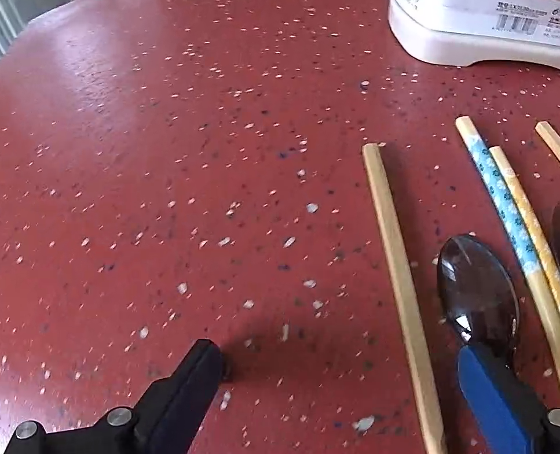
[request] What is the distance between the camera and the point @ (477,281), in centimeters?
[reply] 10.9
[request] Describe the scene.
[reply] A close view looks down on a tabletop with several thin sticks that look like chopsticks, some with patterned ends, and a dark, glossy spoon on the right. Part of a white object with a printed label and barcode shows at the top right. Dark gripper fingers reach in from the bottom edge.
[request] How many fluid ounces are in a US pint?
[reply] A US pint holds 16 US fluid ounces.
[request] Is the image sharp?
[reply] It is fairly soft and a little grainy, though the main shapes are still easy to make out.
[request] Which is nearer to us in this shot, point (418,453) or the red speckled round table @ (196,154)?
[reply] point (418,453)
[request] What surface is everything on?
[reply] A dark red surface with light and dark speckles.
